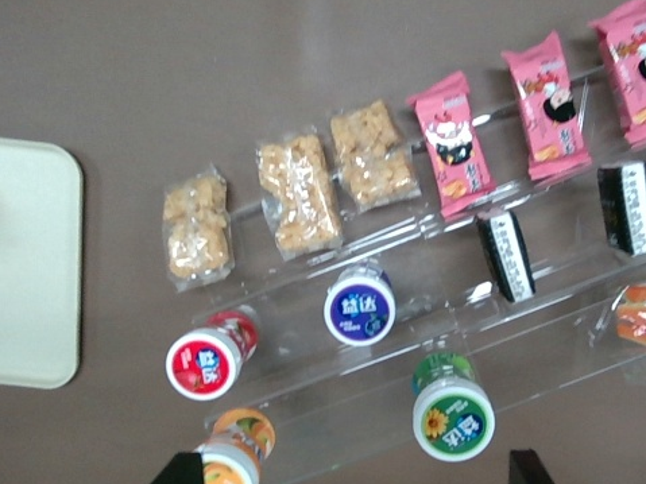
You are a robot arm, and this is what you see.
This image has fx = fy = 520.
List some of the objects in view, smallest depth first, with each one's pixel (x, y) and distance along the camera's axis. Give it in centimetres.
white jar with green lid: [453, 417]; 34.8 cm
white jar with blue lid: [360, 308]; 40.0 cm
white jar with red lid: [208, 360]; 40.5 cm
pink snack package: [540, 74]; 47.4 cm
pink snack package: [444, 115]; 47.9 cm

